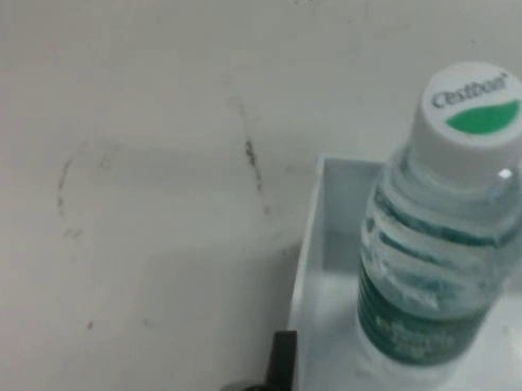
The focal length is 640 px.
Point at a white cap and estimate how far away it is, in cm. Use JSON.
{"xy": [474, 108], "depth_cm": 20.4}
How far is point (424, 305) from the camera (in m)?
0.26
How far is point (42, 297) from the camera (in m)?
0.36
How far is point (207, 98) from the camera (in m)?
0.43
